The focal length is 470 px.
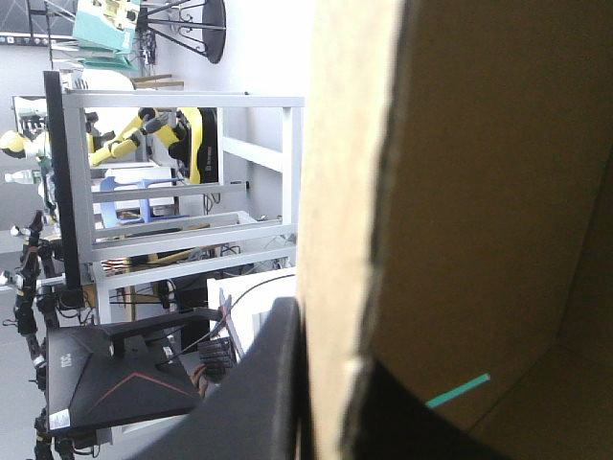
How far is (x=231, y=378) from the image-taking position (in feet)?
0.264

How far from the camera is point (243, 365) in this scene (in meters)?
0.083

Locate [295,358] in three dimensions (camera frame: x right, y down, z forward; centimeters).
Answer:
(-0.1, 2.9, 9.0)

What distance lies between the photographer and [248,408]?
7.0 cm

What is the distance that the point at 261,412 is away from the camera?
6.9cm

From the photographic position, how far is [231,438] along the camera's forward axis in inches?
2.45

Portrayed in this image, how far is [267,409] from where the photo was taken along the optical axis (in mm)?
70

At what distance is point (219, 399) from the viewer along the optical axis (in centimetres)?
7.4

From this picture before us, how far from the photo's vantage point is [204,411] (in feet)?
0.230

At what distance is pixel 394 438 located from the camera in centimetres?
6.2
